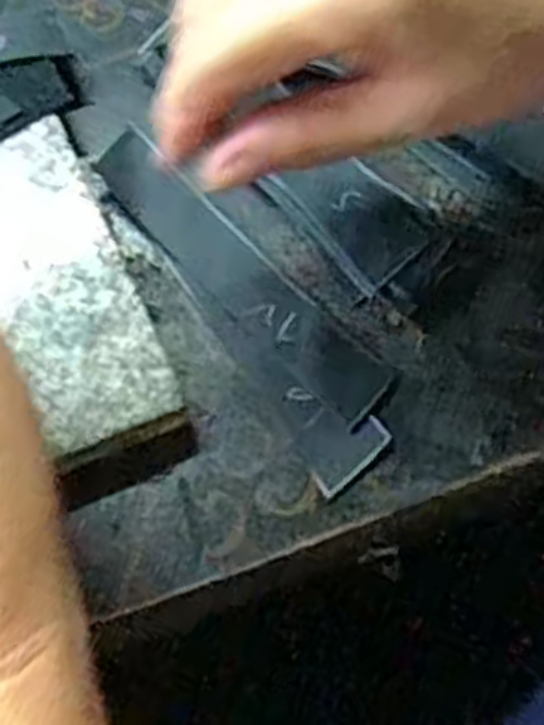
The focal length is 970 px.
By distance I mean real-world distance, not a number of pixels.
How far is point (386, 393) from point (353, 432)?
17mm

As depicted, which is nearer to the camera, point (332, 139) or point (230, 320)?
point (332, 139)

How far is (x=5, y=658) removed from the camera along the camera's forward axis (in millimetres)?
219

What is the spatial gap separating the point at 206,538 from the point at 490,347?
11.0cm

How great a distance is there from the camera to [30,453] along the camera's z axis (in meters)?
0.230

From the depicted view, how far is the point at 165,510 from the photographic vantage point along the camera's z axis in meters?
0.299

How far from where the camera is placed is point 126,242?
0.331 m

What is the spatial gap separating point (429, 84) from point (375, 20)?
0.083 ft

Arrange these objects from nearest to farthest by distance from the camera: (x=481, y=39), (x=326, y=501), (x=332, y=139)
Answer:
(x=481, y=39) < (x=332, y=139) < (x=326, y=501)

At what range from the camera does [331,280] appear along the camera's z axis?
0.329 metres

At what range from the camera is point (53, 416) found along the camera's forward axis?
0.287 metres

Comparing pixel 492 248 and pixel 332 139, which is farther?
pixel 492 248

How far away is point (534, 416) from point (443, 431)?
30 mm

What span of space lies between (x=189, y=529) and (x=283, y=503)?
0.097 feet

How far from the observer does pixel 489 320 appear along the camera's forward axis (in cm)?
32.7

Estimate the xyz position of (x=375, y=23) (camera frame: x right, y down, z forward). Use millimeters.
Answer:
(23, -73, 206)

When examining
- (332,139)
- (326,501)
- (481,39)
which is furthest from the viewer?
(326,501)

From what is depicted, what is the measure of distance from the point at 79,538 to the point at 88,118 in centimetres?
15.3

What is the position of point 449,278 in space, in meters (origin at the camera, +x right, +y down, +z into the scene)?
(0.058, -0.028, 0.328)

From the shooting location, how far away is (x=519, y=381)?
1.057 feet

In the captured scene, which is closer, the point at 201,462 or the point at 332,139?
the point at 332,139

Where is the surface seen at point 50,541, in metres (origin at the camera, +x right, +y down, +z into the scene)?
(-0.052, 0.042, 0.229)

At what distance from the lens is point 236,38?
0.706 feet
